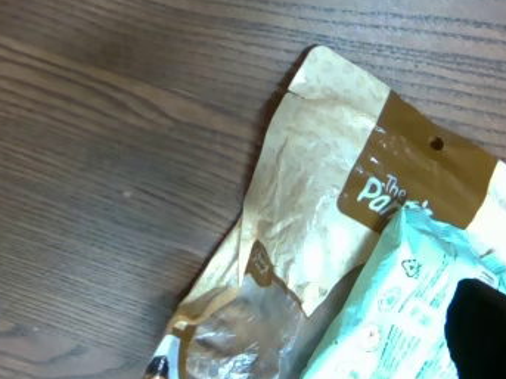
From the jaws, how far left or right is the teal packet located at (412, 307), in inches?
right 3.5 inches
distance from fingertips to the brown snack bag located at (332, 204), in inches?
5.3 inches
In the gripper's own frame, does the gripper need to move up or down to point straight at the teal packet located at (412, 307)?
down
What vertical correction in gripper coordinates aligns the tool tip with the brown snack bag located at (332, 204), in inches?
down 2.1 inches
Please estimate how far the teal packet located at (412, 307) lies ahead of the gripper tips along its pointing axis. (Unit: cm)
8.6 centimeters
